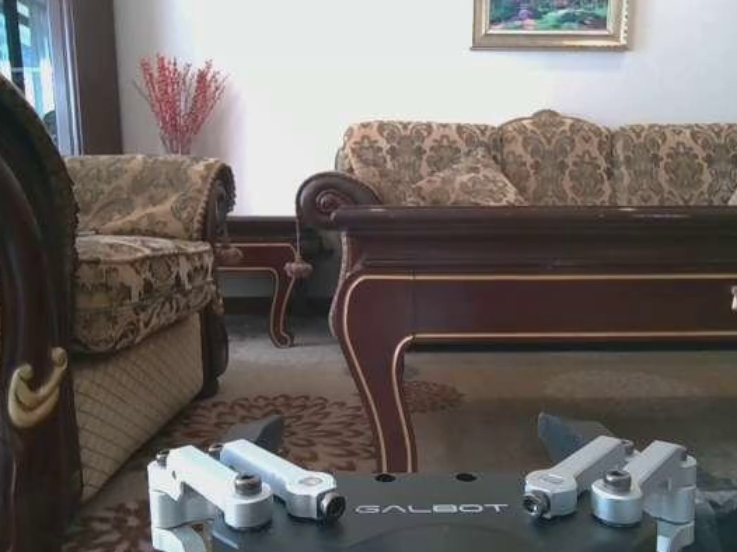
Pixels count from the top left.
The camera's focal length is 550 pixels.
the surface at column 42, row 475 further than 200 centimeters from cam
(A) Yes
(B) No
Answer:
B
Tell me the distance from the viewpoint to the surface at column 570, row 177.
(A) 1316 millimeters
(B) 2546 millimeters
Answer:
B
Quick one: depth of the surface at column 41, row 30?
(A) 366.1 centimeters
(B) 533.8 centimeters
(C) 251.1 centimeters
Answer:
C
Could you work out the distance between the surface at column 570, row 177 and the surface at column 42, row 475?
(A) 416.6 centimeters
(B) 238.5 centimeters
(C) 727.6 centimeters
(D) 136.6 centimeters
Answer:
B
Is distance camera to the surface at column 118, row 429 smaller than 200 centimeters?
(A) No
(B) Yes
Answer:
B
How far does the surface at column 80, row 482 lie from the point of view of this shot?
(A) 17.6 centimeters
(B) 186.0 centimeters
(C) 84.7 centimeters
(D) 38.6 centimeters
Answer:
C
